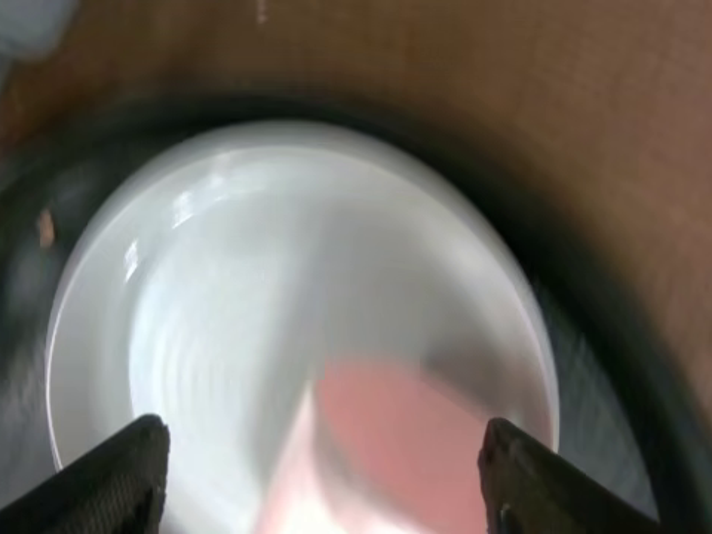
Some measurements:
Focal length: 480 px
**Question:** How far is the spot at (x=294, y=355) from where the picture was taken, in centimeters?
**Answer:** Its depth is about 18.3 centimeters.

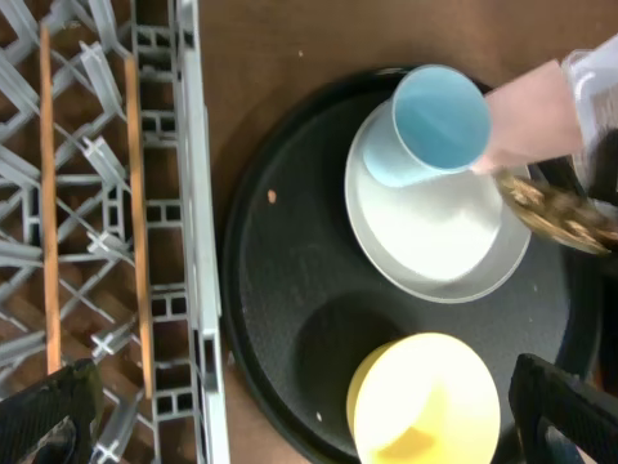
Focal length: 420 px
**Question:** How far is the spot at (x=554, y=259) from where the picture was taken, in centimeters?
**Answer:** Its depth is about 40.7 centimeters.

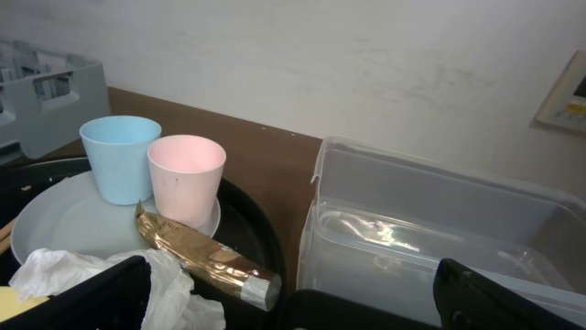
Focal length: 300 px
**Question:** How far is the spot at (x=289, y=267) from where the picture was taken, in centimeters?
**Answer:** Its depth is about 31.7 centimeters.

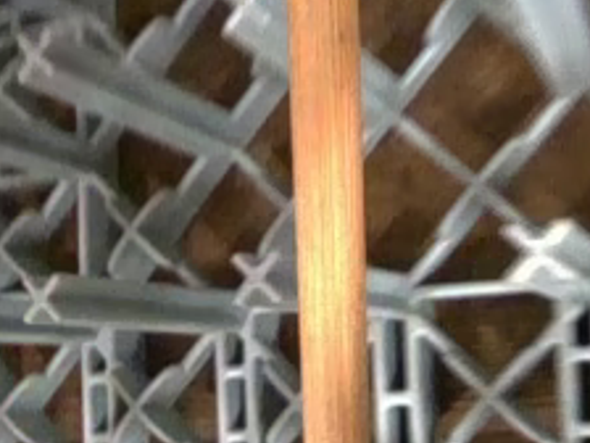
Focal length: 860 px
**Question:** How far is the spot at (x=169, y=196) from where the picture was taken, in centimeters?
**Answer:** Its depth is about 26.4 centimeters.

